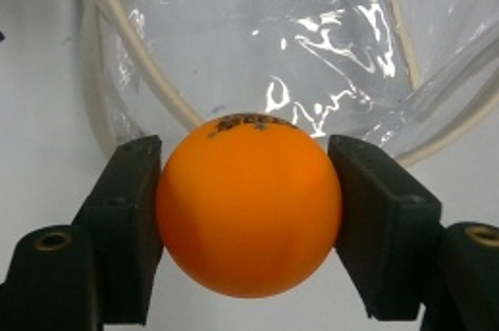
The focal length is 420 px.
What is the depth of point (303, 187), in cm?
8.8
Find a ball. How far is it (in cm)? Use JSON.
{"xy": [247, 191], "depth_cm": 8.7}
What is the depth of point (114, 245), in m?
0.08
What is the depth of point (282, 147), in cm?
9.2
